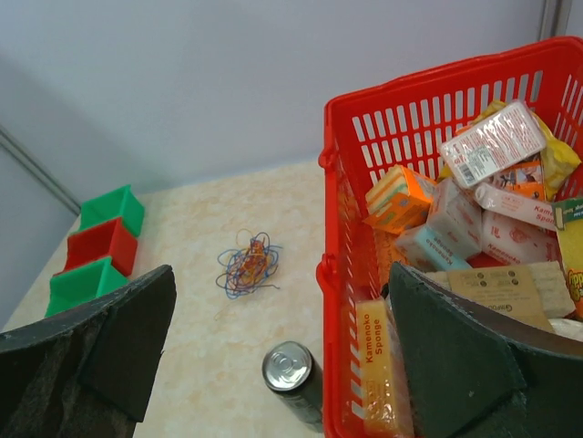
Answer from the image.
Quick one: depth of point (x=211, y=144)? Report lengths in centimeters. I'd say 86.0 centimeters.
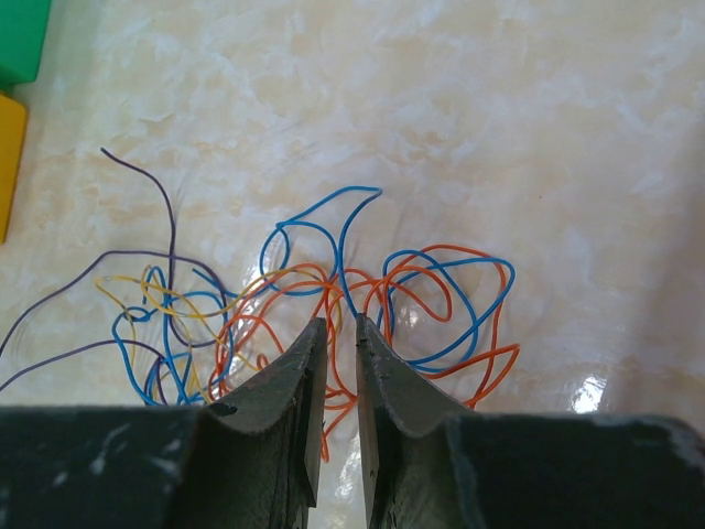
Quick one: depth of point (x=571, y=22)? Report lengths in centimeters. I'd say 21.3 centimeters.
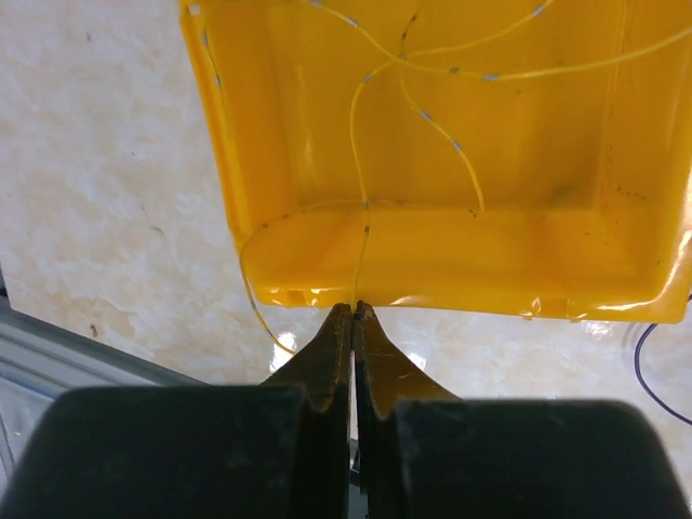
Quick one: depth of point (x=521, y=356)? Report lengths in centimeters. I'd say 22.8 centimeters.
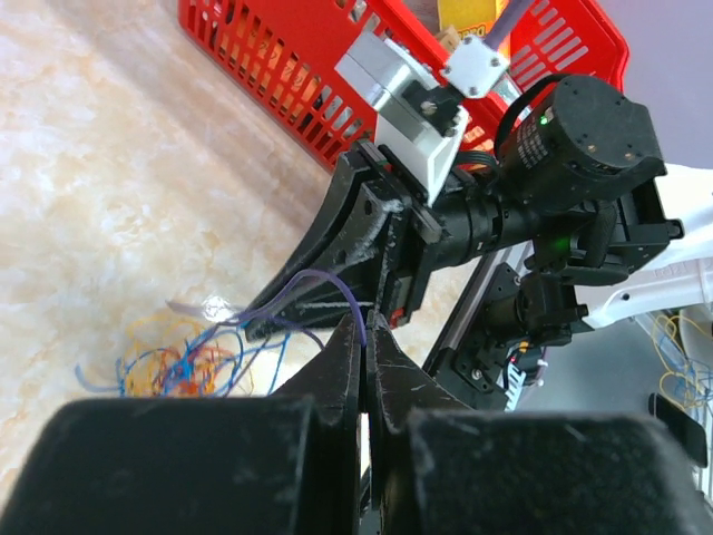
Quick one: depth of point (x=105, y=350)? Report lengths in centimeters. I'd say 36.6 centimeters.
